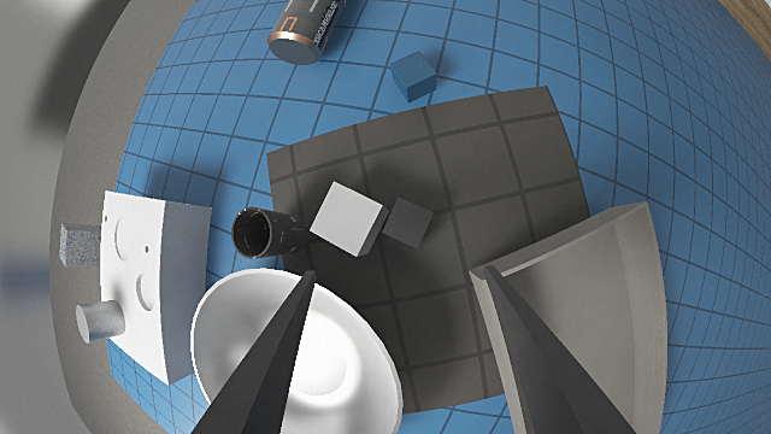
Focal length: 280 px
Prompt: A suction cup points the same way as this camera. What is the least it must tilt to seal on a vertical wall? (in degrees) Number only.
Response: 81

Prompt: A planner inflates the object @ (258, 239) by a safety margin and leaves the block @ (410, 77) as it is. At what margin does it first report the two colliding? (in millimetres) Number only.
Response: 130

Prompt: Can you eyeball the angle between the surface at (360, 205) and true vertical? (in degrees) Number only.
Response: 90

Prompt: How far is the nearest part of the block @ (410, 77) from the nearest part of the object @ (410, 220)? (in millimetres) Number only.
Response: 83

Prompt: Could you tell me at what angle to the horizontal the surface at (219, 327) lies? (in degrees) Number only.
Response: 58

